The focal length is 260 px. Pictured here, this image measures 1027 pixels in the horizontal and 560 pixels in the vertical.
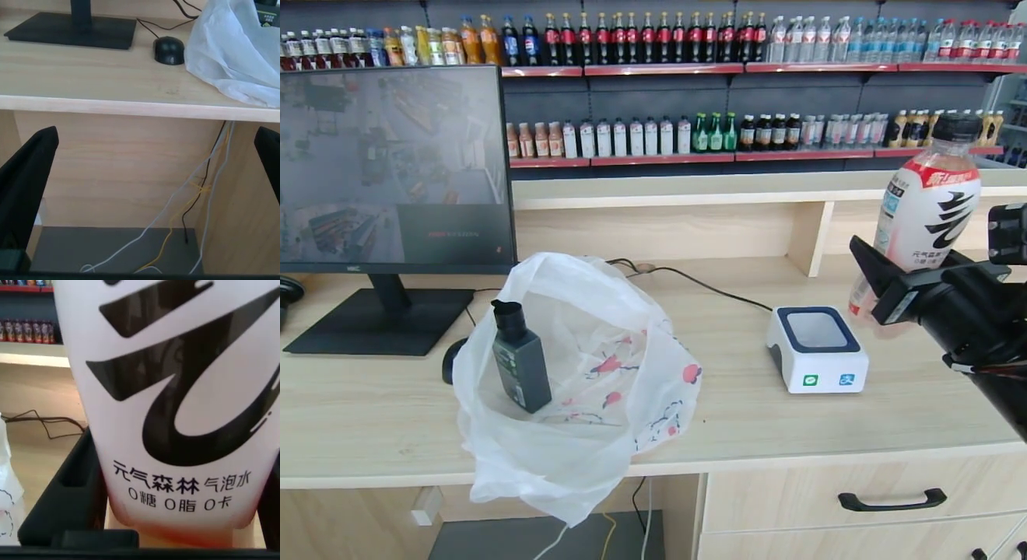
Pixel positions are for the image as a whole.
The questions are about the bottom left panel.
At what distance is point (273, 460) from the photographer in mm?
73

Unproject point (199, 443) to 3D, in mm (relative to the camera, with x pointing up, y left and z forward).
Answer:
(-6, -14, 60)

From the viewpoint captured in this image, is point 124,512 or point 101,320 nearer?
point 101,320

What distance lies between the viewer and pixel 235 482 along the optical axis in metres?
0.07

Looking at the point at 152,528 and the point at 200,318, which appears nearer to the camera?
the point at 200,318

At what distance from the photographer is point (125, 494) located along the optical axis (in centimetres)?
7.9

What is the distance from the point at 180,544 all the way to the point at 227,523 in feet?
0.06

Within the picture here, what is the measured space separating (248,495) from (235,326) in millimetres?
52

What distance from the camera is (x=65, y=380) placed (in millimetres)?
519

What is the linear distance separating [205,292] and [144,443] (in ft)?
0.12

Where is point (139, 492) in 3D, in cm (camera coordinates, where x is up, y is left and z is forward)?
(-2.1, 0.0, 7.4)

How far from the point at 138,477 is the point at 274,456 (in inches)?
1.58

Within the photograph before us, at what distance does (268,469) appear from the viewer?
7.3 centimetres

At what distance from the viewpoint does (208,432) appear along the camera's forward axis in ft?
0.19

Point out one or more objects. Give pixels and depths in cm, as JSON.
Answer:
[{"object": "bottle", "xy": [199, 396], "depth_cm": 5.3}]

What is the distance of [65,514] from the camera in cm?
7.0

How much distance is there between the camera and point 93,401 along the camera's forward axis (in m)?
0.07
